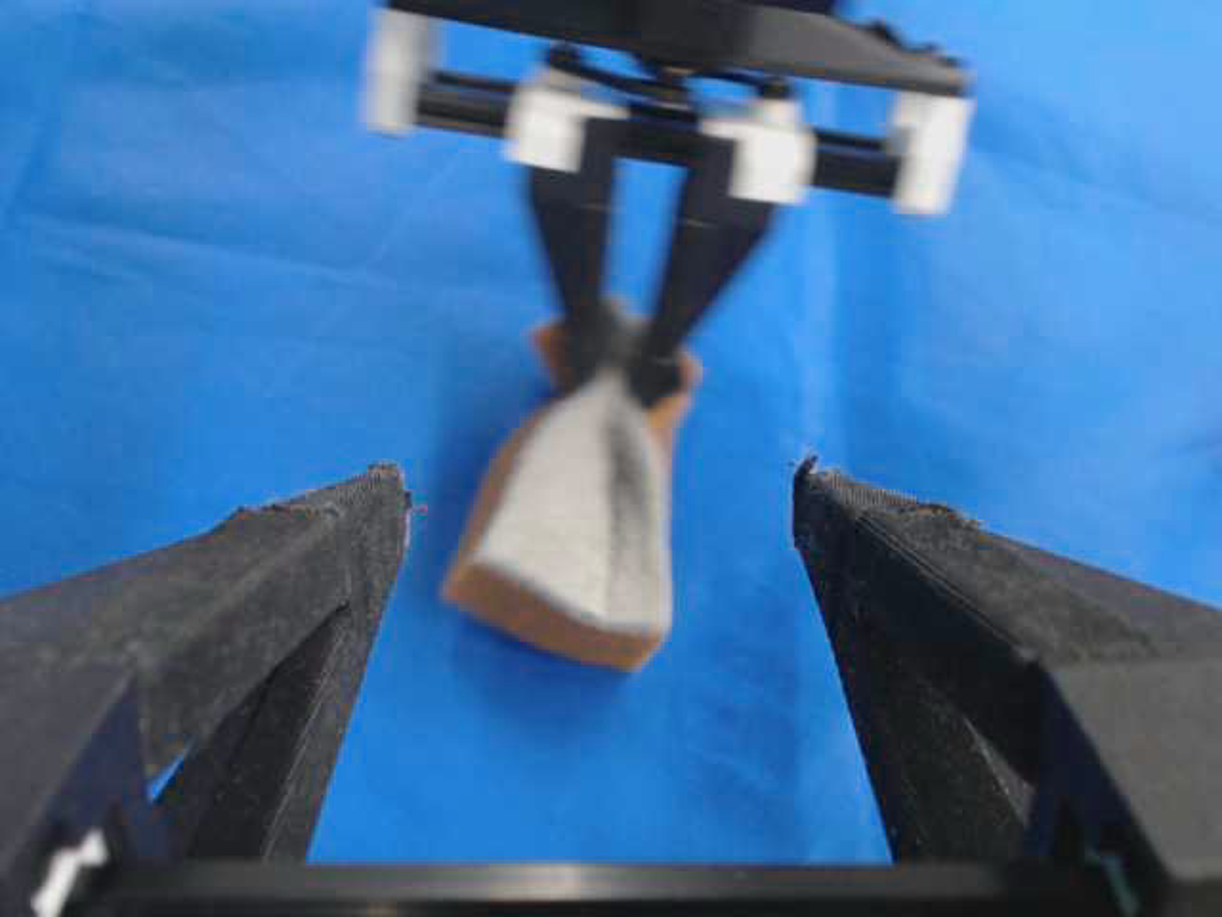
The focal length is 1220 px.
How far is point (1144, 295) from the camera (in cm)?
42.3
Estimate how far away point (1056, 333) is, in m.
0.408
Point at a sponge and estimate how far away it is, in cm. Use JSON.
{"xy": [562, 562], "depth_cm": 28.5}
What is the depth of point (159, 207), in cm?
38.3
